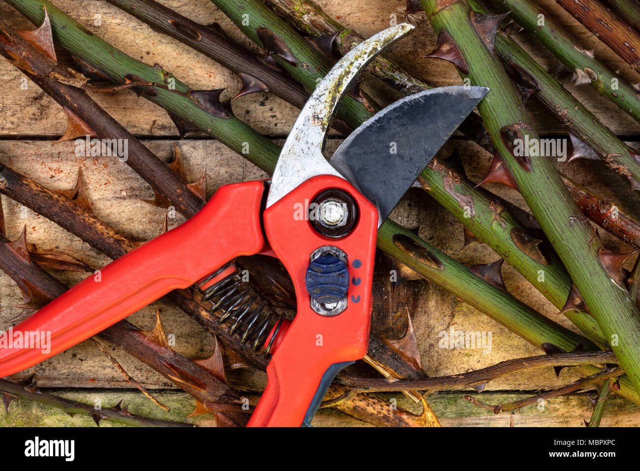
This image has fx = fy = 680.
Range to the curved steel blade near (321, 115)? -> approx. 22.2 cm
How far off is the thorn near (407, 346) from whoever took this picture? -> approx. 25.5 cm
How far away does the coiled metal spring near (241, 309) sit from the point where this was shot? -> approx. 23.6 cm
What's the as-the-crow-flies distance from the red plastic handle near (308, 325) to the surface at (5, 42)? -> approx. 14.7 cm
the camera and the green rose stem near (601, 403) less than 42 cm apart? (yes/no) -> yes
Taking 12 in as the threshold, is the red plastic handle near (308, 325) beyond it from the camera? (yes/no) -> no
